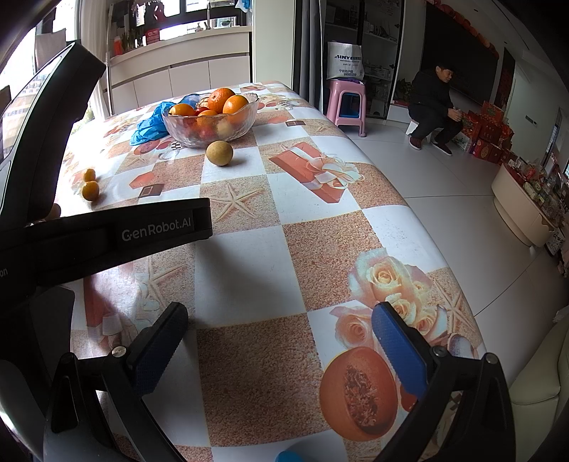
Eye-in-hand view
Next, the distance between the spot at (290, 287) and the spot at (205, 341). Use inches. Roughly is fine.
approximately 2in
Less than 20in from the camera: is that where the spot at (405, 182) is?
no
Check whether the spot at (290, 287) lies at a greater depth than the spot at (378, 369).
yes
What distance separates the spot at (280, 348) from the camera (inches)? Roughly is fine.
approximately 4in
